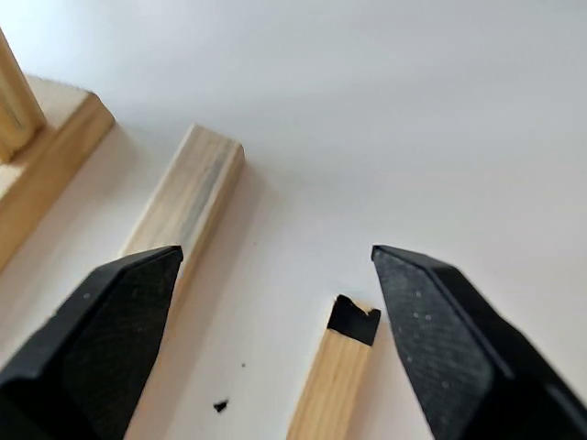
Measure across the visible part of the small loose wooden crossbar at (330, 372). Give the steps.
Real span: about 2.5 cm
Endpoints: (312, 366), (359, 383)
Span in pixels = sqrt((359 - 312)^2 + (383 - 366)^2) = 50 px
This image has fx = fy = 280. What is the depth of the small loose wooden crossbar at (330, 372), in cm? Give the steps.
Distance = focal length * real span / span in pixels = 280 * 2.5 / 50 = 14.0 cm
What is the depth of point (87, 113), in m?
0.176
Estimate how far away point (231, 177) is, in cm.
17.8
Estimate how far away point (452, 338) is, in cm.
5.9
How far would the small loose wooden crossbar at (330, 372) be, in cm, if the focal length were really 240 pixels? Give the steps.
Distance = focal length * real span / span in pixels = 240 * 2.5 / 50 = 12.0 cm
